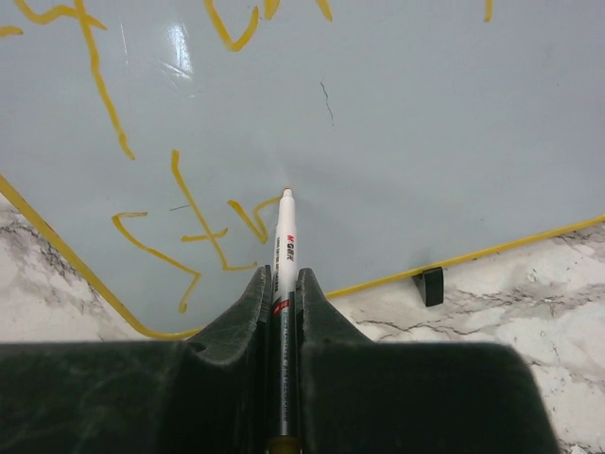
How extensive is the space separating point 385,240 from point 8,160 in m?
0.201

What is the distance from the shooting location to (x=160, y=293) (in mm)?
232

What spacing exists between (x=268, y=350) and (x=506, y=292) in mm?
229

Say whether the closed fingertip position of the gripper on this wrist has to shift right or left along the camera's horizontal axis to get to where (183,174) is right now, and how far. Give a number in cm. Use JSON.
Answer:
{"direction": "left", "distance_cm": 5.4}

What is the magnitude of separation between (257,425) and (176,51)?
0.138 meters

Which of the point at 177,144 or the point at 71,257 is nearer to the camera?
the point at 177,144

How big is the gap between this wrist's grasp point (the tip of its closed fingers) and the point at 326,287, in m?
0.114

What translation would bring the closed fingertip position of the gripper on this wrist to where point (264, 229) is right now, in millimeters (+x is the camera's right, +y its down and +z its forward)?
(-18, -20, 67)

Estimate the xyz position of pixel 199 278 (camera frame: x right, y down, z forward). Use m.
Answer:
(-0.066, 0.030, 0.232)

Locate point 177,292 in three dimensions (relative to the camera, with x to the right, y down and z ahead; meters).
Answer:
(-0.082, 0.040, 0.235)

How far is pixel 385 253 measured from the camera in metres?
0.247

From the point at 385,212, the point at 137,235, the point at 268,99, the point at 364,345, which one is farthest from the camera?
the point at 385,212

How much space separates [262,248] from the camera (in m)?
0.225

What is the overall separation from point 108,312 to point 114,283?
9.9 centimetres

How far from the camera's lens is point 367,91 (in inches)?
6.76

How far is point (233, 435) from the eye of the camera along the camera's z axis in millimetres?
61

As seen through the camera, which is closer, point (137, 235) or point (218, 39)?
point (218, 39)

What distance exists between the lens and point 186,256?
0.217 meters

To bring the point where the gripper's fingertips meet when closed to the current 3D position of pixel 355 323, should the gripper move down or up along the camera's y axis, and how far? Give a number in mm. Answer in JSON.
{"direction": "down", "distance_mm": 48}

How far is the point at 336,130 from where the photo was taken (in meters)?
0.182

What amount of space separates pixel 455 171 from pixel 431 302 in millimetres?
96

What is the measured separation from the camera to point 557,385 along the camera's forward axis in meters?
0.237

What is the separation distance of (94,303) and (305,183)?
0.220 metres

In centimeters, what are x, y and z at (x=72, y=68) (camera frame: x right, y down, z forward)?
(-9.1, -6.3, 14.3)

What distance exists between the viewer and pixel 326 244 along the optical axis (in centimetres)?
23.3

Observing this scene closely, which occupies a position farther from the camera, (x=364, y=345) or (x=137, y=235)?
(x=137, y=235)

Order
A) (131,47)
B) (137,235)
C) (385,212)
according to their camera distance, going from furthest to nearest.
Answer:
(385,212) → (137,235) → (131,47)
